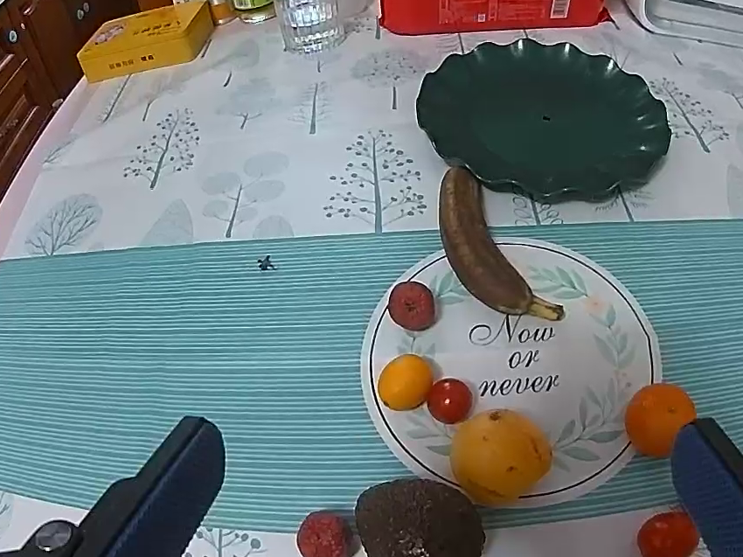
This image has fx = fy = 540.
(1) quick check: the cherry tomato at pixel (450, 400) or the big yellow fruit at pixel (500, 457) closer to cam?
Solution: big yellow fruit
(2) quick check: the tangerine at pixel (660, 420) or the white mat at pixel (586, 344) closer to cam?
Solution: tangerine
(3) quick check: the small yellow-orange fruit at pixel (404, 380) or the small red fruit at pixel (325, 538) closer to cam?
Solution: small red fruit
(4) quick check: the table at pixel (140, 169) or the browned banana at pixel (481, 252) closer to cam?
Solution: browned banana
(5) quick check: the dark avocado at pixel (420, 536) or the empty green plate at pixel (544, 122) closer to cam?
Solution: dark avocado
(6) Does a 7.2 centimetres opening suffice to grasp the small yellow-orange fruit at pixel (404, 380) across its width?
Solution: yes
